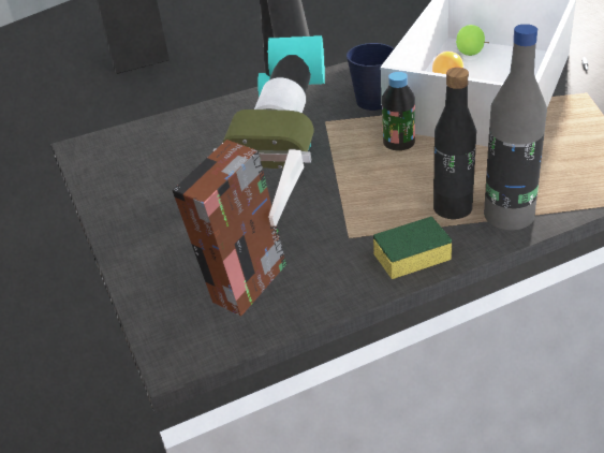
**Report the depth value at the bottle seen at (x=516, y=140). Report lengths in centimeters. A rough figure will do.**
106

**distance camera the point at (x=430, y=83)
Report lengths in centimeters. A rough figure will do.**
131

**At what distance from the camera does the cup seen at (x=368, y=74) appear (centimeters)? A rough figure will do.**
140

